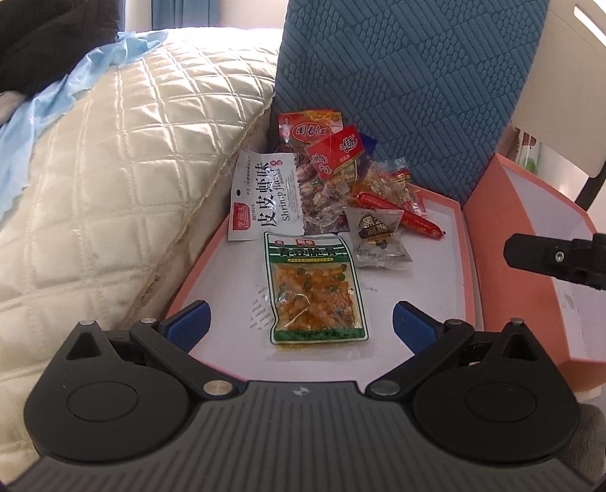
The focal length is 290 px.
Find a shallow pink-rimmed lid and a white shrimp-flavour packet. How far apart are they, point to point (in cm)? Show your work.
Shallow pink-rimmed lid: at (466, 265), depth ≈ 35.2 cm
White shrimp-flavour packet: at (265, 200), depth ≈ 36.2 cm
Difference in the image plane ≈ 28.5 cm
Depth difference = 36.2 - 35.2 = 1.0 cm
Straight-line distance = √(difference in the image plane² + depth difference²) = √(28.5² + 1.0²) = 28.5 cm
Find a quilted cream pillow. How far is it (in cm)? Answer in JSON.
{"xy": [113, 189], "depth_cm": 19.4}
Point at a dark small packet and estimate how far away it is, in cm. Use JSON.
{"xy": [377, 236], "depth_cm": 34.8}
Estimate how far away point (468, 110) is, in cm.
34.6
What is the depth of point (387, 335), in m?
0.286
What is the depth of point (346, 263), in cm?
32.6
